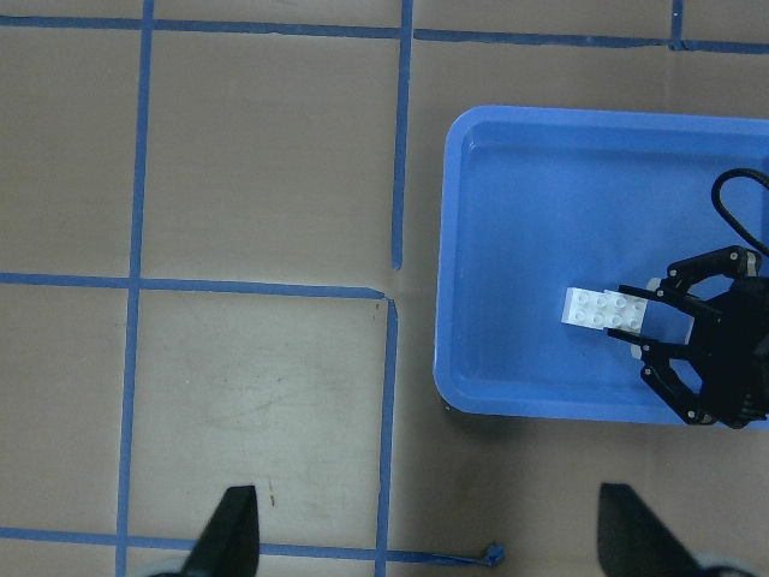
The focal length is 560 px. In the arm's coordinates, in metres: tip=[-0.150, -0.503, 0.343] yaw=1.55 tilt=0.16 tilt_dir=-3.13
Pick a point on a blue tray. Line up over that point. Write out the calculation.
Blue tray: pixel (589, 198)
Spot straight below the gripper: (407, 370)
Offset right in the image ≈ 0.169 m
Offset up in the image ≈ 0.154 m
Image right, in the arm's axes = (cos(yaw), sin(yaw)) = (cos(1.55), sin(1.55)) = (0.021, 1.000)
Image up, in the arm's axes = (-sin(yaw), cos(yaw)) = (-1.000, 0.021)
Move = offset right × image right + offset up × image up = 0.169 × (0.021, 1.000) + 0.154 × (-1.000, 0.021) = (-0.150, 0.172) m
Target = tip + move = (-0.150, -0.503) + (-0.150, 0.172) = (-0.300, -0.331) m
Length of the move = √((-0.150)² + 0.172²) = 0.228 m
Lined up already (within 0.02 m)? 0.228 ≥ 0.02, so no
